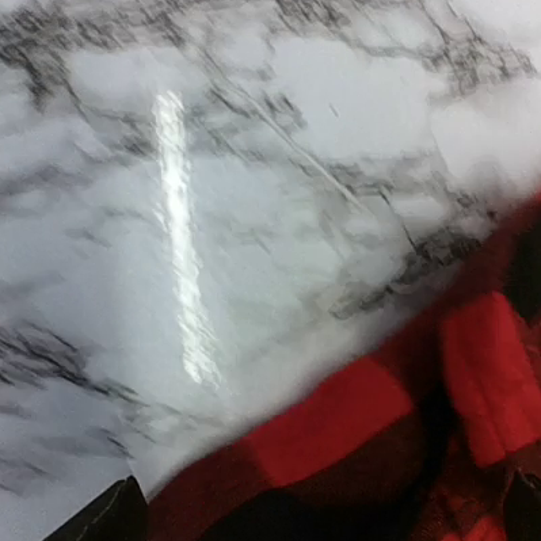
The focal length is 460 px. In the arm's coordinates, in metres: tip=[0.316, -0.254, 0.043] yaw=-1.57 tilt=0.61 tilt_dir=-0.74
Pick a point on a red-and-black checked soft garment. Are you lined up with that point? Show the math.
Red-and-black checked soft garment: at (372, 486)
Spot straight below the gripper: (280, 464)
Error right in the picture ≈ 0.026 m
Error up in the picture ≈ -0.009 m
Picture right, in the arm's axes = (cos(yaw), sin(yaw)) = (cos(-1.57), sin(-1.57)) = (0.001, -1.000)
Picture up, in the arm's axes = (-sin(yaw), cos(yaw)) = (1.000, 0.001)
Move = error right × picture right + error up × picture up = 0.026 × (0.001, -1.000) + (-0.009) × (1.000, 0.001) = (-0.009, -0.026) m
New position = tip + move = (0.316, -0.254) + (-0.009, -0.026) = (0.307, -0.280) m
Length of the move = √((-0.009)² + (-0.026)²) = 0.028 m
Lined up (within 0.02 m)? 0.028 ≥ 0.02, so no
